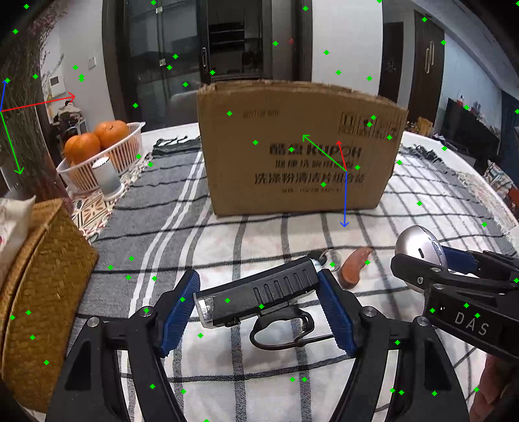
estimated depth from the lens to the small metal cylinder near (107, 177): 11 inches.
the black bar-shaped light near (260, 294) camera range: 4 inches.
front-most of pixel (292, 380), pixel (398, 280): Pixel (292, 380).
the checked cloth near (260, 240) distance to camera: 9 inches.
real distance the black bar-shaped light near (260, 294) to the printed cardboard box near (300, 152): 6 inches.
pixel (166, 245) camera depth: 9 inches.
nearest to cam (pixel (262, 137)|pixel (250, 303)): Pixel (250, 303).
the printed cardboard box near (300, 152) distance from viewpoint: 7 inches.
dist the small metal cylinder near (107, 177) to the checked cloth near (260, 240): 11 inches.
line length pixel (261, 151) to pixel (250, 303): 6 inches.
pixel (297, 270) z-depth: 4 inches.
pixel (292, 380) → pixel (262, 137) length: 8 inches.
